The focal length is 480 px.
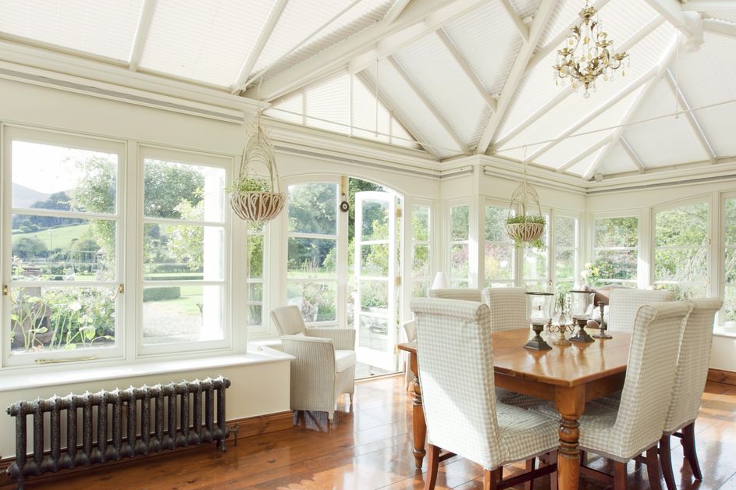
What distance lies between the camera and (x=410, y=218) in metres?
5.75

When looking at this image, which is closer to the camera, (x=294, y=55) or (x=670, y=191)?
(x=294, y=55)

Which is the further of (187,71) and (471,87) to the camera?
(471,87)

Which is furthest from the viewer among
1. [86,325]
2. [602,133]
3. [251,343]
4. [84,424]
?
[602,133]

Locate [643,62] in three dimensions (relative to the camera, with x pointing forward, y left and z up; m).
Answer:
(4.79, -2.64, 1.74)

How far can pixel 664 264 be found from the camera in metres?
6.56

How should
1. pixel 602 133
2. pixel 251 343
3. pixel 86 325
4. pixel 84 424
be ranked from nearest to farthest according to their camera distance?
pixel 84 424, pixel 86 325, pixel 251 343, pixel 602 133

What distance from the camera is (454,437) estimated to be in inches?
94.1

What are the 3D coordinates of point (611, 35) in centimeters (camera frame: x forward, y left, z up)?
(439, -213, 183)

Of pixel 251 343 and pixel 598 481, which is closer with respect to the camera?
pixel 598 481

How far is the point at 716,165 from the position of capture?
6.04 meters

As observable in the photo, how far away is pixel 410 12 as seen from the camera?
3.31 metres

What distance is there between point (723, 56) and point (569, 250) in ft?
10.3

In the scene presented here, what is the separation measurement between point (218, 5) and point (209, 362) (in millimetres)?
2434

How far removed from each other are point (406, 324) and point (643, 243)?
424cm

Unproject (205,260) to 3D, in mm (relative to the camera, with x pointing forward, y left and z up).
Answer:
(3778, 1292, -125)

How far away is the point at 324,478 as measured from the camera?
2904 mm

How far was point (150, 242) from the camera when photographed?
139 inches

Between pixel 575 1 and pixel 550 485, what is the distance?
11.5 ft

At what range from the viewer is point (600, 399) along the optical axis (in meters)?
2.98

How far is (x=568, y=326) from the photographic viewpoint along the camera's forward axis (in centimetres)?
330

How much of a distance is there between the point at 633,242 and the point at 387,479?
18.3ft

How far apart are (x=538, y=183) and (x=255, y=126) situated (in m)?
4.07
